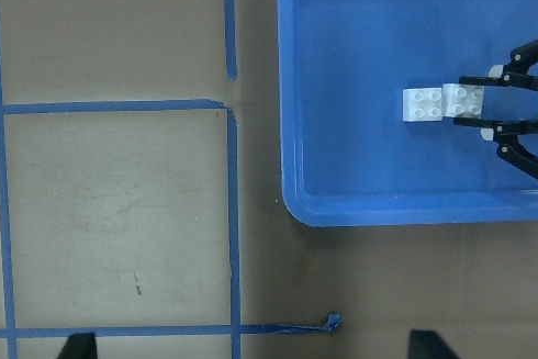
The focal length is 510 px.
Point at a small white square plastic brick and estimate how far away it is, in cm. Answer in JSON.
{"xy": [422, 103], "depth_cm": 49.7}
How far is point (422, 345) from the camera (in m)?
0.136
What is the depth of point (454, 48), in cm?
51.2
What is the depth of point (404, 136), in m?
0.521
